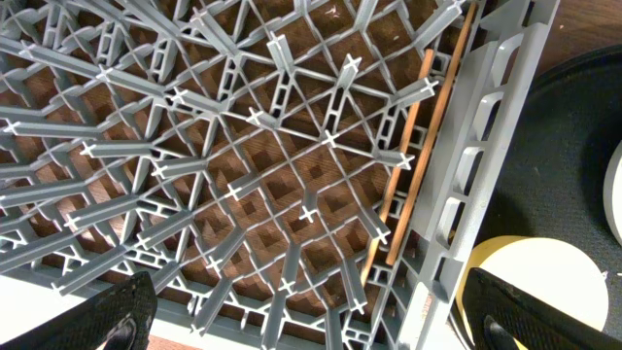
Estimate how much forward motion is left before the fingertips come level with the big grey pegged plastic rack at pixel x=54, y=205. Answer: about 195 mm
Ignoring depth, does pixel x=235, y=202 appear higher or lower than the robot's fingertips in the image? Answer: higher
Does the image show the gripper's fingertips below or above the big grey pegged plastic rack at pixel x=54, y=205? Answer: below
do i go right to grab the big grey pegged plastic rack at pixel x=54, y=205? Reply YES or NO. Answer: NO
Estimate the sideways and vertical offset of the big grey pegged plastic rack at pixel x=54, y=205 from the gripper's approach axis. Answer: left 256 mm, then down 92 mm
